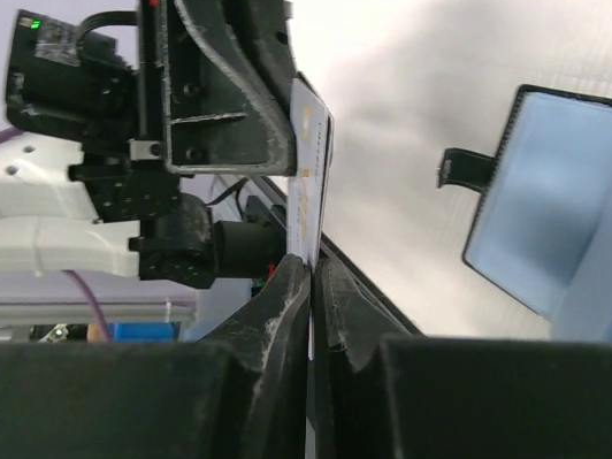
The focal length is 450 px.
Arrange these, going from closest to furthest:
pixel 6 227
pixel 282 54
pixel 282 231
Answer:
pixel 282 54, pixel 6 227, pixel 282 231

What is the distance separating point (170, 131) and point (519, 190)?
17.2 centimetres

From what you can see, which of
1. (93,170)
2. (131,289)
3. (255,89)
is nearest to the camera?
(255,89)

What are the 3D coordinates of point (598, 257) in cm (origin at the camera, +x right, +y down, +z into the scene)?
(10.8, 1.0, 16.3)

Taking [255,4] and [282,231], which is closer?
[255,4]

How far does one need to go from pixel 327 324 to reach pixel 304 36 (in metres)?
0.460

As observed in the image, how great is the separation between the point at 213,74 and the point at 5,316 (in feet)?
1.979

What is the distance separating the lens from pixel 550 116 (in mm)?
211

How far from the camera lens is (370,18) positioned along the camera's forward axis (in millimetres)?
368

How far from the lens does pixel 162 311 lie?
777 millimetres

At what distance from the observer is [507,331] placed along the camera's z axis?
0.756ft

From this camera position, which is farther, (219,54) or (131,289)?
(131,289)

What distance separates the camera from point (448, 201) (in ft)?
0.905

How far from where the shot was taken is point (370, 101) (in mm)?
359

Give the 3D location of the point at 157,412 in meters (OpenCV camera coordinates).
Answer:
(-0.010, 0.012, 0.031)

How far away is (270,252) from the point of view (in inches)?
19.07

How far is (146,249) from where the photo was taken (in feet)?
1.356

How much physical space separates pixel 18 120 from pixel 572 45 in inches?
12.09

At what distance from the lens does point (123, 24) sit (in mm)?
240

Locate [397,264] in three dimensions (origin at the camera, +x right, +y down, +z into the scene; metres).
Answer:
(0.064, 0.024, 0.316)

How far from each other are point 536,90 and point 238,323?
0.207 m
